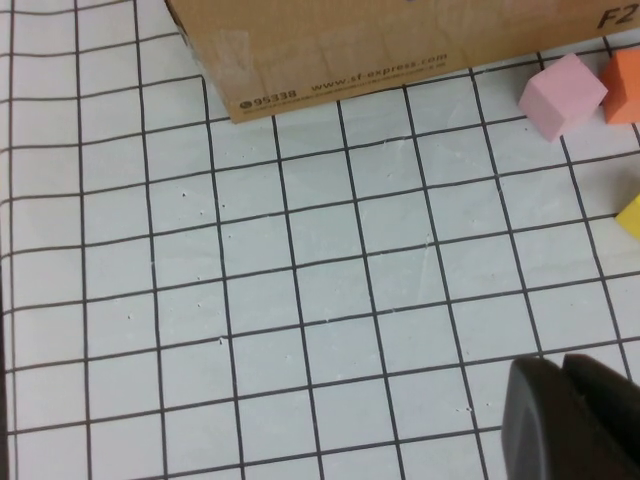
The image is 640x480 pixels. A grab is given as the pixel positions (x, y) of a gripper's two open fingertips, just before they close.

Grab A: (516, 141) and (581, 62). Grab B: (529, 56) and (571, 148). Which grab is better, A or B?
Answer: A

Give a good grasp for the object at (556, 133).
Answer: [[531, 72], [586, 142]]

